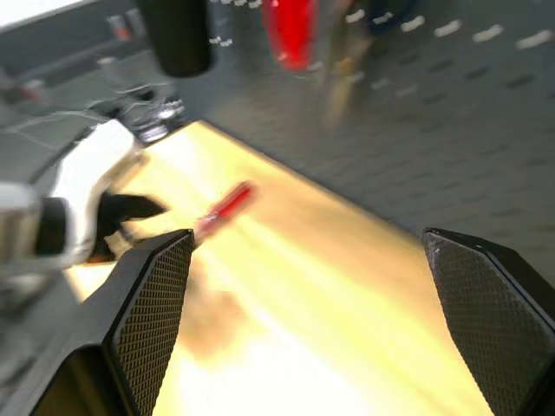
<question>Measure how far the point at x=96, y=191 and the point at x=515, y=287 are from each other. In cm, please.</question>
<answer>That's roughly 26.2 centimetres.</answer>
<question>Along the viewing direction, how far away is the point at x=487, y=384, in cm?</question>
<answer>About 7.4 centimetres from the camera.</answer>
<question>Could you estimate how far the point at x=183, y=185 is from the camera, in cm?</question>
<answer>Around 48.6 centimetres.</answer>
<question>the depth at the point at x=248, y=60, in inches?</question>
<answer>The depth is 14.9 inches.</answer>
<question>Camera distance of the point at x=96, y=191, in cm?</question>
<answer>Estimated at 25.4 centimetres.</answer>
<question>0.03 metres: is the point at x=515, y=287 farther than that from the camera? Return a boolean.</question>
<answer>True</answer>
